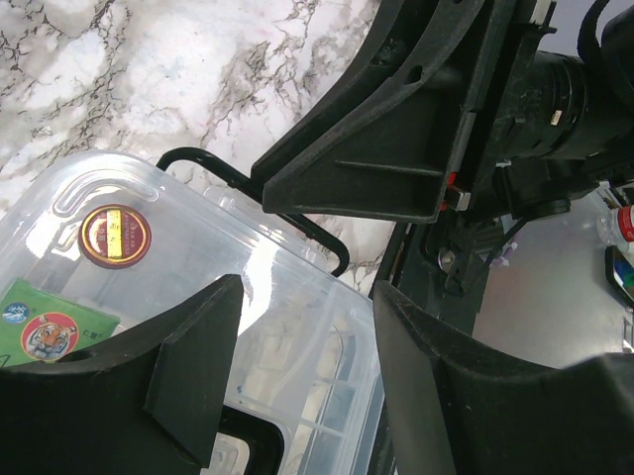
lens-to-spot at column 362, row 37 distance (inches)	17.3
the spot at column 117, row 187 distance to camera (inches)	5.6
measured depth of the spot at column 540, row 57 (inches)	7.2
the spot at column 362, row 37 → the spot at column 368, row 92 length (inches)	12.1
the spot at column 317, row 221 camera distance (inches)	13.8
